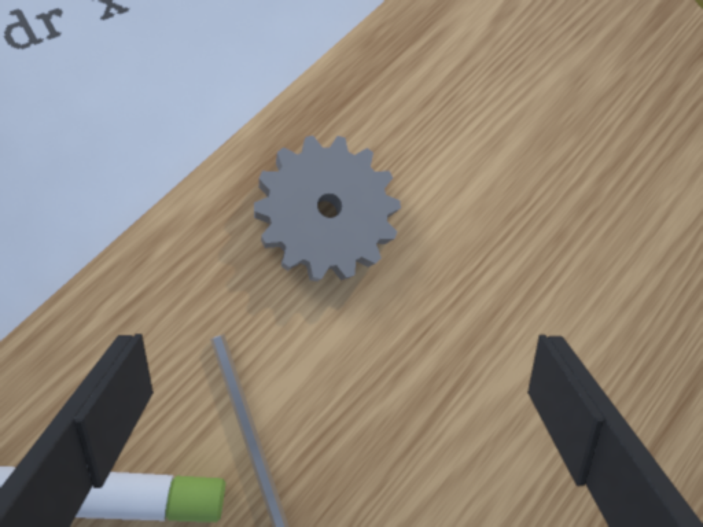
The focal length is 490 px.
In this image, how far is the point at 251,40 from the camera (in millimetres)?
158

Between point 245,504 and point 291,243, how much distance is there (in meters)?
0.074

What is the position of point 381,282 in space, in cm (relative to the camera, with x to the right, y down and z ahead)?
(0.9, 0.6, 15.3)

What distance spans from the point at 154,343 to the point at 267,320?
0.032 metres

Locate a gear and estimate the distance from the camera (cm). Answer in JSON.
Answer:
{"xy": [337, 188], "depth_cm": 14.5}

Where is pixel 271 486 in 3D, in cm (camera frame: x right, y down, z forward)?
(-2.2, 6.2, 13.6)

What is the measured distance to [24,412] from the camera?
129mm

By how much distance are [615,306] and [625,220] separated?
1.24 inches

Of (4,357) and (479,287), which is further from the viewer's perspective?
(479,287)

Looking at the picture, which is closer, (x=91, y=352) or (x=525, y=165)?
(x=91, y=352)

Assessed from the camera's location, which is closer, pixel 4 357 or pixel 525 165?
pixel 4 357

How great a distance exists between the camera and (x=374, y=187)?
0.483ft

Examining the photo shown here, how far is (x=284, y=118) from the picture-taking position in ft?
0.506

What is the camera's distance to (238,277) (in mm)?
145

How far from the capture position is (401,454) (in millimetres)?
148

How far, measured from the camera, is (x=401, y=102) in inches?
6.41

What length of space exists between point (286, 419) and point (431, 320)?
54mm

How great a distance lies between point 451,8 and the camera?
0.562ft
